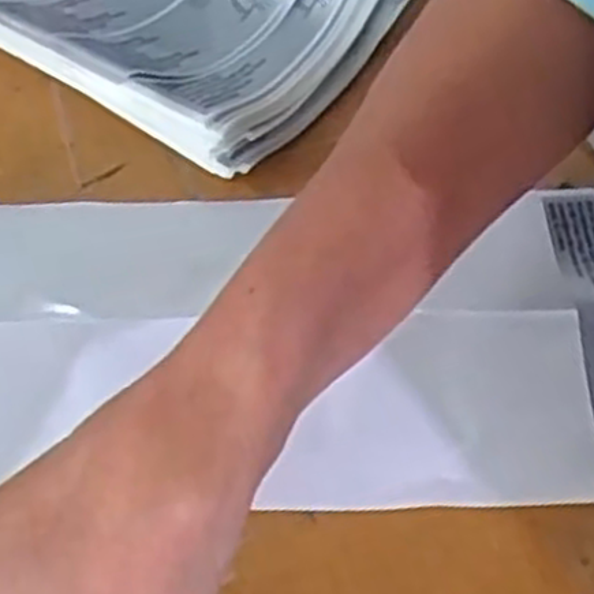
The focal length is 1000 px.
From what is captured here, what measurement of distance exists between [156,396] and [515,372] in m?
0.161

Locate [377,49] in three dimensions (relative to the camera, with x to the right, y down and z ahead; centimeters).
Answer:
(3.5, -10.8, 42.9)

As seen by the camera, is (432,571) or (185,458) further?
(432,571)

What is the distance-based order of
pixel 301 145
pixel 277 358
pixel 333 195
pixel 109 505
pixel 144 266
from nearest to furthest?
pixel 109 505 → pixel 277 358 → pixel 333 195 → pixel 144 266 → pixel 301 145

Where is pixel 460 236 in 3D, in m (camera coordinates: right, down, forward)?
(0.048, -0.018, 0.293)

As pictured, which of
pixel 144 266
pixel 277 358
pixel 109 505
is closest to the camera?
pixel 109 505

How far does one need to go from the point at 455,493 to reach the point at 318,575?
50 millimetres

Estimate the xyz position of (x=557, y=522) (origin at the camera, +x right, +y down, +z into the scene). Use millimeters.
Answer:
(79, 68, 317)

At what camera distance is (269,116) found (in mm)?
393

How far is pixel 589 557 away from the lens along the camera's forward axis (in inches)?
12.23

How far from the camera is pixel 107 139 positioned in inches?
16.08

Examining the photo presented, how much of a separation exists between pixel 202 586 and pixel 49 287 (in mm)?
175

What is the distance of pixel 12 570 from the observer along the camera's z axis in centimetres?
19.5

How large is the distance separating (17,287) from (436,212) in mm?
160

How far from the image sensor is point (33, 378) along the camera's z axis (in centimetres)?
33.5

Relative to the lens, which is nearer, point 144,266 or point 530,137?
point 530,137

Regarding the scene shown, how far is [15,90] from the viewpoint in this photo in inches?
16.80

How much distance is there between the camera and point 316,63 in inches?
16.33

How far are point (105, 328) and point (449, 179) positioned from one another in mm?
133

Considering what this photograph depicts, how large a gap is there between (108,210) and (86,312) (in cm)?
5.6

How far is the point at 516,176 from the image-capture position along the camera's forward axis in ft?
1.032

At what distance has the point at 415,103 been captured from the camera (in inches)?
11.02

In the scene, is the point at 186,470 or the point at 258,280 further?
the point at 258,280
